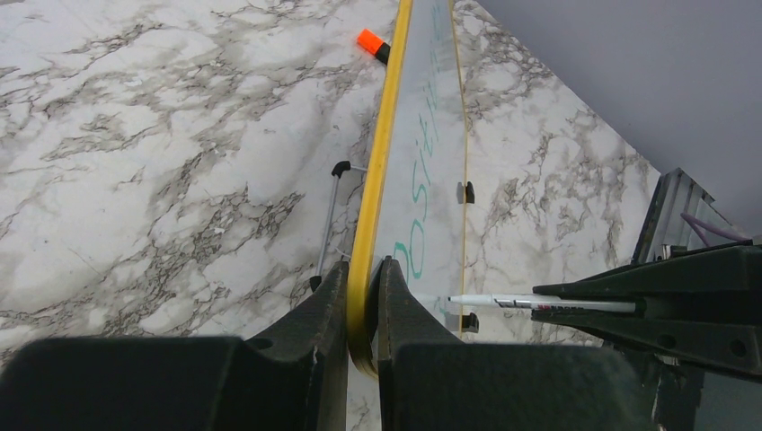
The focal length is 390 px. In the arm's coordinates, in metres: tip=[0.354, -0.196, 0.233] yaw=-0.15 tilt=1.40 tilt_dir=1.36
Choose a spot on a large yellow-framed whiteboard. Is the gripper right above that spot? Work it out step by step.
Large yellow-framed whiteboard: at (411, 222)
Where the gripper would land: (366, 269)
Offset right in the picture ≈ 0.028 m
Offset up in the picture ≈ 0.036 m
Picture right, in the arm's axes = (cos(yaw), sin(yaw)) = (cos(-0.15), sin(-0.15)) = (0.989, -0.149)
Picture up, in the arm's axes = (-sin(yaw), cos(yaw)) = (0.149, 0.989)
Move = offset right × picture right + offset up × picture up = 0.028 × (0.989, -0.149) + 0.036 × (0.149, 0.989) = (0.033, 0.031) m
Goal = tip + move = (0.354, -0.196) + (0.033, 0.031) = (0.387, -0.165) m
Distance to move = √(0.033² + 0.031²) = 0.045 m
Lined up (within 0.02 m)? 0.045 ≥ 0.02, so no
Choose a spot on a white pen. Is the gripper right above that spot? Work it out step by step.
White pen: at (530, 301)
Where the gripper would land: (366, 269)
Offset right in the picture ≈ 0.144 m
Offset up in the picture ≈ 0.026 m (measured in the arm's xy plane; from this camera angle, the point appears below the landing spot)
Picture right, in the arm's axes = (cos(yaw), sin(yaw)) = (cos(-0.15), sin(-0.15)) = (0.989, -0.149)
Picture up, in the arm's axes = (-sin(yaw), cos(yaw)) = (0.149, 0.989)
Move = offset right × picture right + offset up × picture up = 0.144 × (0.989, -0.149) + 0.026 × (0.149, 0.989) = (0.146, 0.004) m
Goal = tip + move = (0.354, -0.196) + (0.146, 0.004) = (0.500, -0.192) m
Distance to move = √(0.146² + 0.004²) = 0.146 m
Lined up (within 0.02 m)? 0.146 ≥ 0.02, so no
